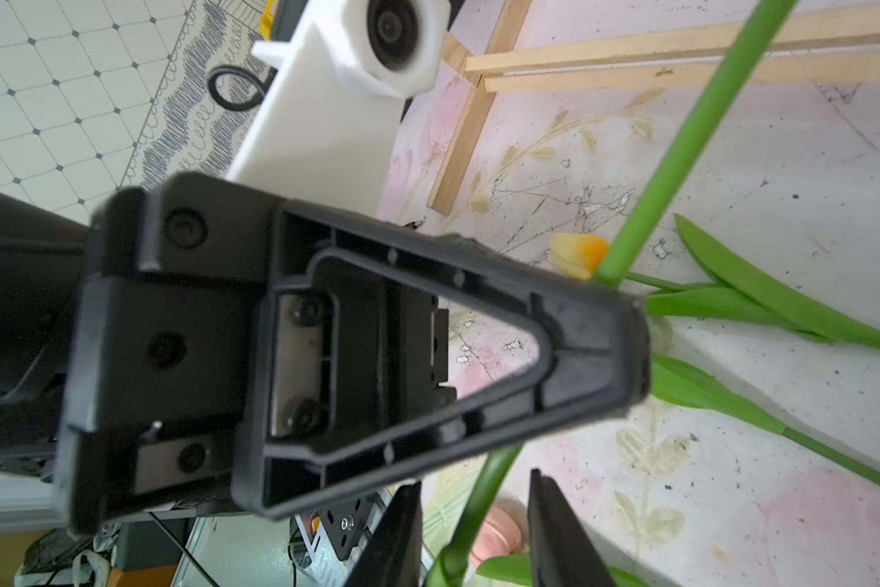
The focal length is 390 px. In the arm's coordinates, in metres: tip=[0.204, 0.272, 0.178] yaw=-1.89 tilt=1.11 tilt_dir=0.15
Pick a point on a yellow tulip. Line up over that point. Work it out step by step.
Yellow tulip: at (577, 251)
Where the gripper would land: (474, 501)
Gap right in the image ≈ -0.030 m (measured parallel to the ground, though from here the point appears right of the landing spot)
Gap up in the image ≈ 0.133 m
Image right, in the arm's axes = (cos(yaw), sin(yaw)) = (cos(-1.89), sin(-1.89)) = (-0.314, -0.949)
Image up, in the arm's axes = (-sin(yaw), cos(yaw)) = (0.949, -0.314)
Move = gap right × image right + gap up × image up = -0.030 × (-0.314, -0.949) + 0.133 × (0.949, -0.314) = (0.136, -0.013) m
Goal = tip + move = (0.204, 0.272) + (0.136, -0.013) = (0.340, 0.259) m
Distance to move = √(0.136² + (-0.013)²) = 0.137 m
Already lined up (within 0.02 m)? 0.137 ≥ 0.02, so no
